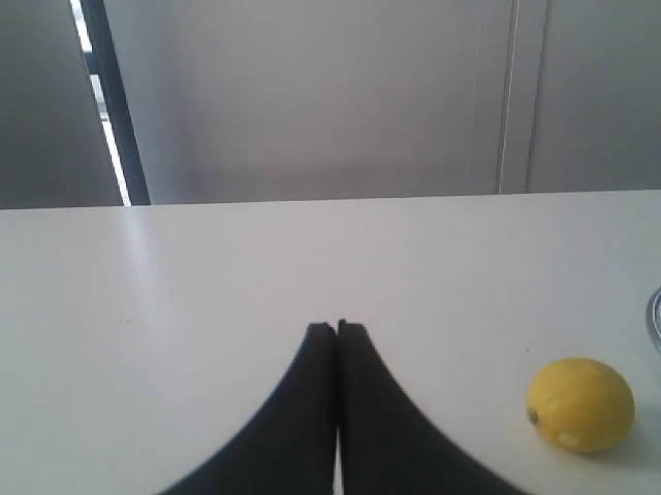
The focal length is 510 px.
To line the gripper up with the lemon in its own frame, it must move 13 centimeters down.
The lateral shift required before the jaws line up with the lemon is 15 centimeters to the right.
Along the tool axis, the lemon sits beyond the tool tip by 15 centimeters.
